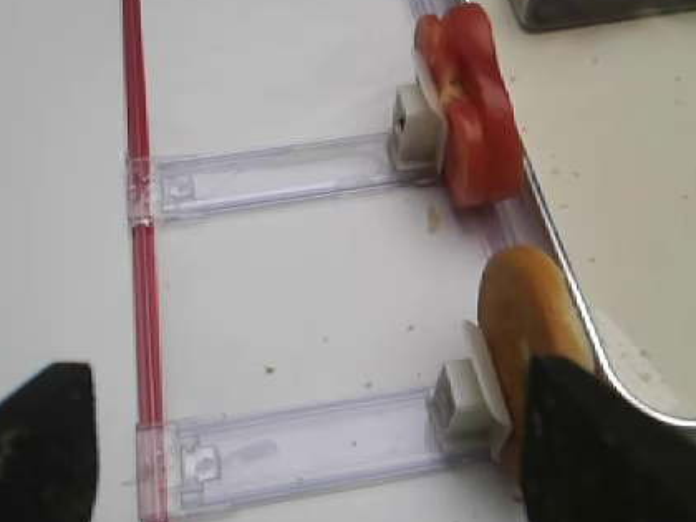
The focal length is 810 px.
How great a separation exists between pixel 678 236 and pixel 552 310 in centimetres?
15.2

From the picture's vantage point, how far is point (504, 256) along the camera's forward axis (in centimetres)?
29.5

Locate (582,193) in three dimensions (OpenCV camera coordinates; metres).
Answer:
(0.113, -0.033, 0.398)

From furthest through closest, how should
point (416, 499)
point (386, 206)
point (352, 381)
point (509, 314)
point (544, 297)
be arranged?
point (386, 206), point (352, 381), point (416, 499), point (509, 314), point (544, 297)

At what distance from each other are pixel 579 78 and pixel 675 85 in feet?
0.159

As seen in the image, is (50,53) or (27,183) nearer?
(27,183)

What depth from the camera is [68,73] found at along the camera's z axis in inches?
17.16

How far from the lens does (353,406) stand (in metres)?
0.343

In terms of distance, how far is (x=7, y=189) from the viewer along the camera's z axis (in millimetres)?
397

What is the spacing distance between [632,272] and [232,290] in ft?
0.594

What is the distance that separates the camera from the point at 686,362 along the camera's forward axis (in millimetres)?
354

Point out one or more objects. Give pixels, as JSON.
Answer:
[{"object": "clear holder", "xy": [294, 446]}]

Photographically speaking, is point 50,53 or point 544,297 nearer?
point 544,297

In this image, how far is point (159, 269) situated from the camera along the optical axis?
375 mm

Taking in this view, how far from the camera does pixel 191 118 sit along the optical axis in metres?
0.421

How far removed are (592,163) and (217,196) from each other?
7.30 inches

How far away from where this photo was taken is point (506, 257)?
29.3cm

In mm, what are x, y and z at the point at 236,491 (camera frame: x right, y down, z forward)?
(-45, 91, 325)
